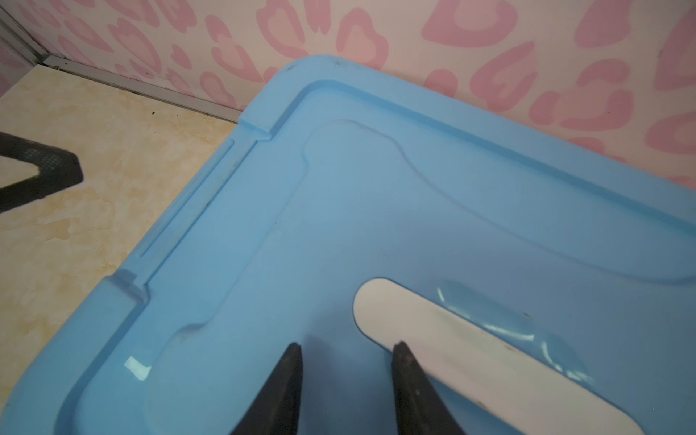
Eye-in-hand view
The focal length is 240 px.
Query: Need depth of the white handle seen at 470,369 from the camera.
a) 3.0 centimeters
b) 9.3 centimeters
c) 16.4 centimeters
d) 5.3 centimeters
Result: b) 9.3 centimeters
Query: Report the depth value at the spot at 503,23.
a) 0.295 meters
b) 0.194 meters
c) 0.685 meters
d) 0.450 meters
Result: b) 0.194 meters
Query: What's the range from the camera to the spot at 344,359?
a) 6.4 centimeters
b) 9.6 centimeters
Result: b) 9.6 centimeters
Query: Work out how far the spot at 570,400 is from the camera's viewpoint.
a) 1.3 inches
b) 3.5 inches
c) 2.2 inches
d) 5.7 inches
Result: b) 3.5 inches
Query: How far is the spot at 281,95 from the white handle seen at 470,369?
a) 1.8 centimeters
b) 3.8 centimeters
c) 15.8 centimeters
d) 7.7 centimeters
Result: c) 15.8 centimeters
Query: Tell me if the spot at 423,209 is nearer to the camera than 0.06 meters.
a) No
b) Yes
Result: a) No
